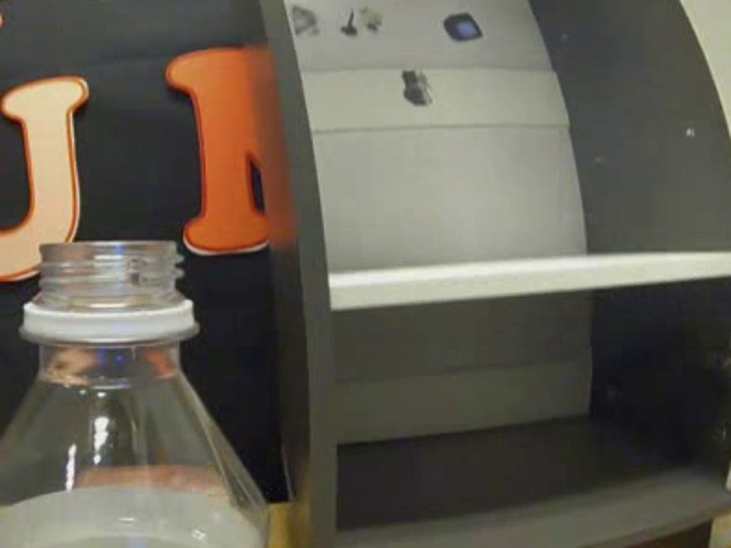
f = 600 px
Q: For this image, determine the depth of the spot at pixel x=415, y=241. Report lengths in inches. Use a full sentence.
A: The depth of the spot at pixel x=415, y=241 is 25.5 in.
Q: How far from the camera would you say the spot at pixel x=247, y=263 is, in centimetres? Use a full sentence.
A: In camera coordinates, the spot at pixel x=247, y=263 has a depth of 75.5 cm.
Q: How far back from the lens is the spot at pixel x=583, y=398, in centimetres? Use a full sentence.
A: The depth of the spot at pixel x=583, y=398 is 66.6 cm.
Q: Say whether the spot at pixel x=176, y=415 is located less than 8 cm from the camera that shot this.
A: nope
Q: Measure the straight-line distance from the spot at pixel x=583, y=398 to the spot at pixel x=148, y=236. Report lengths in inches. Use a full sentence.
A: The vector from the spot at pixel x=583, y=398 to the spot at pixel x=148, y=236 has a length of 23.5 in.
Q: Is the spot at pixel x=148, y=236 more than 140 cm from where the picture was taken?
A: nope
